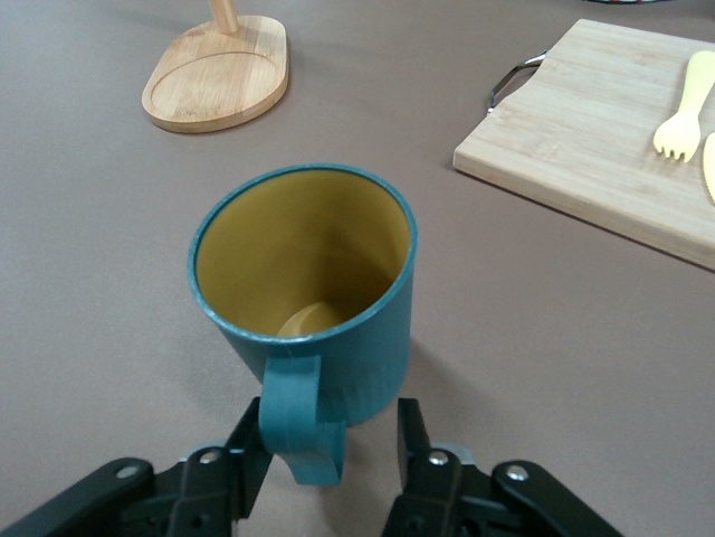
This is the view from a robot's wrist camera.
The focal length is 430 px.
Seen from the camera, of point column 491, row 27 and the handle located at column 299, row 420 the further one is point column 491, row 27.
Seen from the camera, of point column 610, row 459 and point column 664, row 173 the further one is point column 664, row 173.
Seen from the camera, of point column 336, row 88 and point column 417, row 349 the further one is point column 336, row 88.
